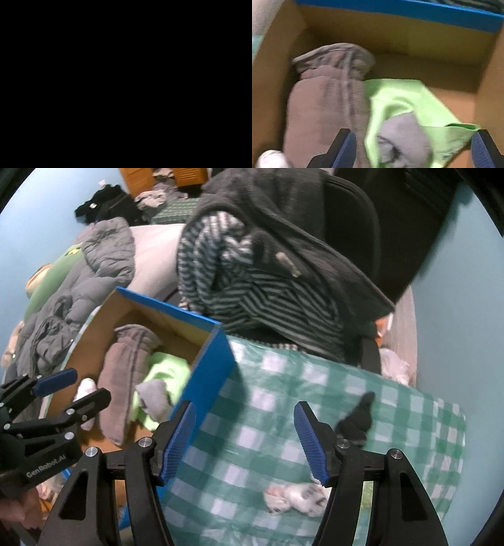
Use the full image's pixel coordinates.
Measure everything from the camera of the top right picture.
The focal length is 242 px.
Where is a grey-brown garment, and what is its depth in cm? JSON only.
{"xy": [322, 113], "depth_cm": 22.8}
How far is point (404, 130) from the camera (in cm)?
23.0
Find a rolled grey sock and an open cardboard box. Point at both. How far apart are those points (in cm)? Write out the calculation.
Rolled grey sock: pixel (410, 145), depth ≈ 22.7 cm
Open cardboard box: pixel (487, 88), depth ≈ 23.7 cm
Offset across the image ≈ 9.5 cm
Depth offset = 23.7 - 22.7 = 1.0 cm
Straight-line distance = √(offset across the image² + depth offset²) = √(9.5² + 1.0²) = 9.6 cm
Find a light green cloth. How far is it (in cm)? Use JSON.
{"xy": [398, 105], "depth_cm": 27.9}
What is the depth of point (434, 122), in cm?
27.0
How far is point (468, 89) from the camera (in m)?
0.290
